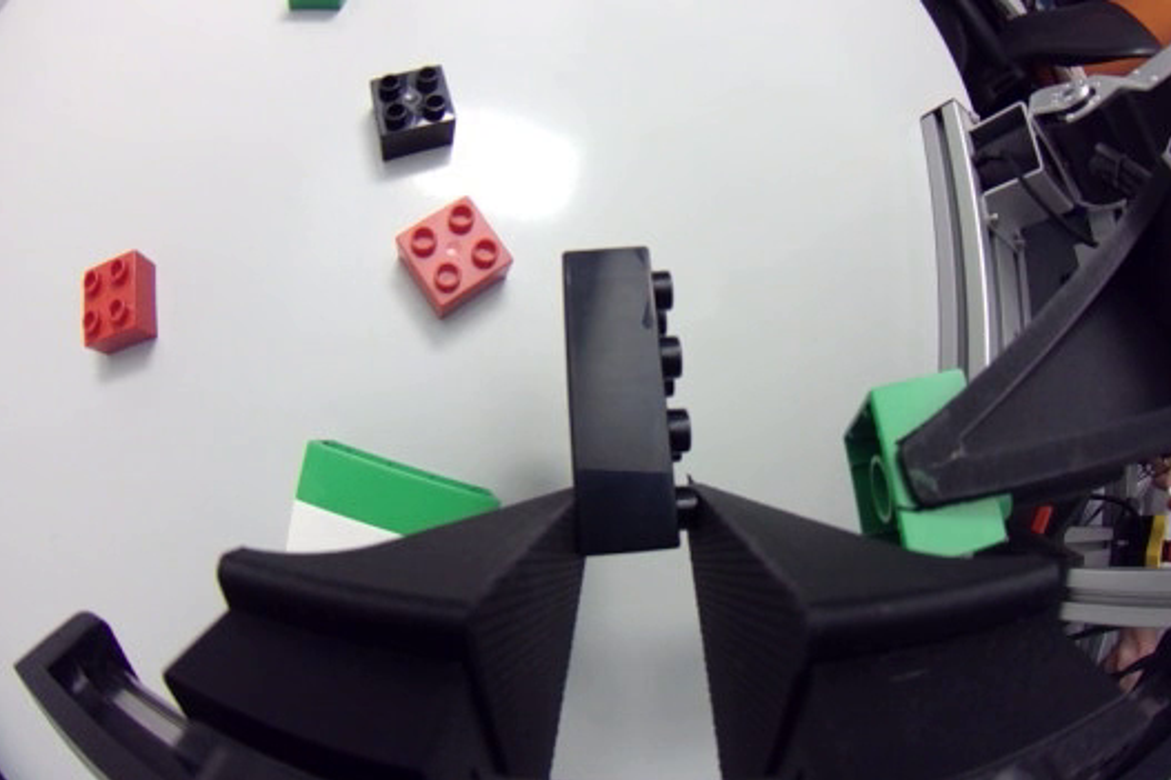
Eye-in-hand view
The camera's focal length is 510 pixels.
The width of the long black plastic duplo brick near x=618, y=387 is 2cm.
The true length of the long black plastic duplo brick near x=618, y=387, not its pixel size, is 7cm.
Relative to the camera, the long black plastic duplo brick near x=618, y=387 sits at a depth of 11cm.
